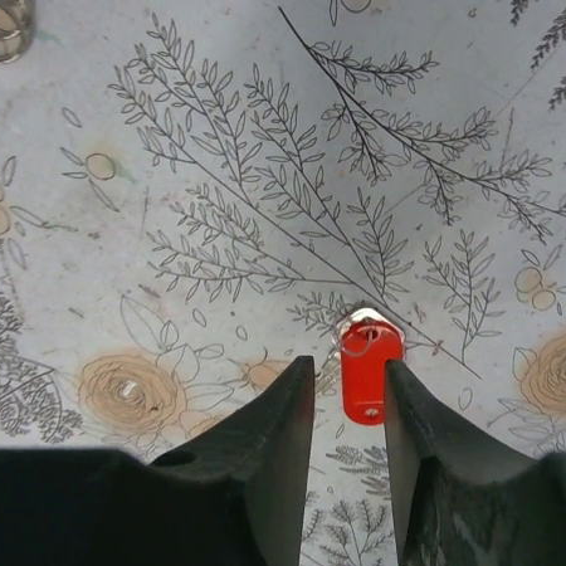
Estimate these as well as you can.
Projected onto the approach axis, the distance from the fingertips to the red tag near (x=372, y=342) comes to 21 mm.
